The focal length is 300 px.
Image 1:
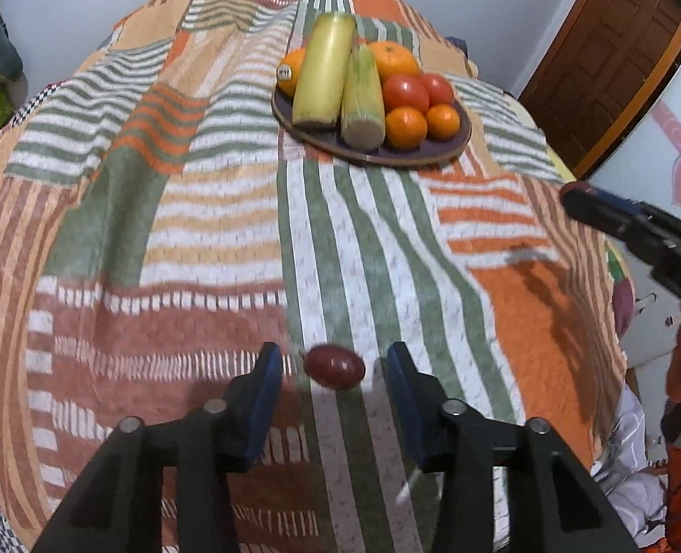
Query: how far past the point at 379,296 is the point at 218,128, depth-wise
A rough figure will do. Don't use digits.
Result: fifty-eight millimetres
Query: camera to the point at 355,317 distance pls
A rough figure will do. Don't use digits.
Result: one hundred forty-four millimetres
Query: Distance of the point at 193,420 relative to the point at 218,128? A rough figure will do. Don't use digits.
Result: two hundred eighteen millimetres
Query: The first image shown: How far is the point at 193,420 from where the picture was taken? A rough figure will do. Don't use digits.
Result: sixty-eight millimetres
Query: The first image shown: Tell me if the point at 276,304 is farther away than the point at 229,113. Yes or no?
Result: no
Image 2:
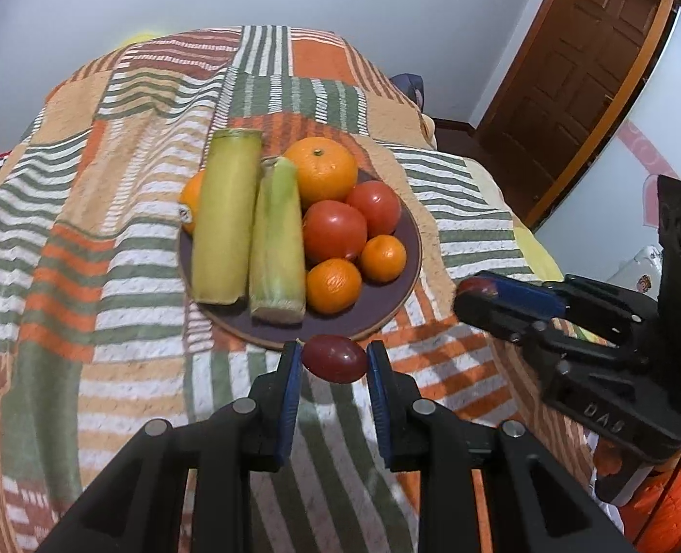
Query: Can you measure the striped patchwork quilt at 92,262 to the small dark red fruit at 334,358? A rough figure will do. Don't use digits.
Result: two hundred fifteen millimetres
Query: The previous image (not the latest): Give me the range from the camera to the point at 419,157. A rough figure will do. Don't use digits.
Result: two hundred twenty millimetres
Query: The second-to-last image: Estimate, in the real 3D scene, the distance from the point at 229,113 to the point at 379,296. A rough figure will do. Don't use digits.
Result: one hundred ninety-seven millimetres
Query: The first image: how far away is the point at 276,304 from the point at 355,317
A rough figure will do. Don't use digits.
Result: forty millimetres
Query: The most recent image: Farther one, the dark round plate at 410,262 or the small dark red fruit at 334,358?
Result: the dark round plate
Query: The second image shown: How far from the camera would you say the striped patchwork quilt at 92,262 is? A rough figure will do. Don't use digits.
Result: one hundred eighty millimetres
